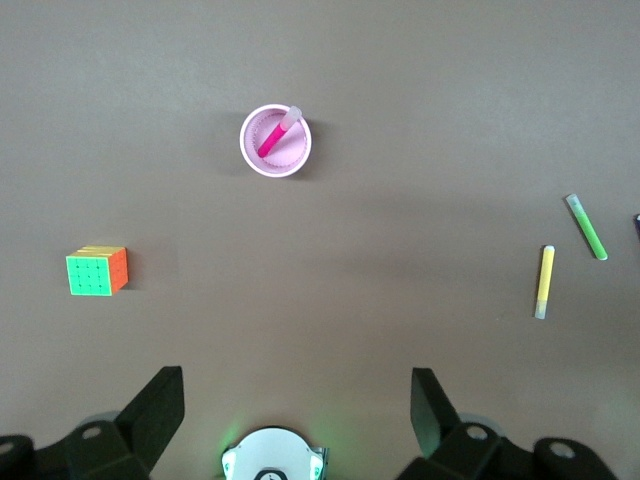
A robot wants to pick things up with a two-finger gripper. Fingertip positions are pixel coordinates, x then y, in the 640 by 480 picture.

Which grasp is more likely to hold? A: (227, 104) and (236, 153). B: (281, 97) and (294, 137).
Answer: B

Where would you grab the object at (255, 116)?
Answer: [[269, 97], [277, 147]]

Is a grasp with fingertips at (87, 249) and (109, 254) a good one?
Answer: No

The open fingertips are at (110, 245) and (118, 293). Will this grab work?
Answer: Yes

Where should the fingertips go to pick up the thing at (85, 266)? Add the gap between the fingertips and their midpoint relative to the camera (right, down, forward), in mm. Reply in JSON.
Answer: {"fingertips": [[95, 243], [115, 295]], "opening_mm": 87, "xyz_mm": [-333, 39, 590]}

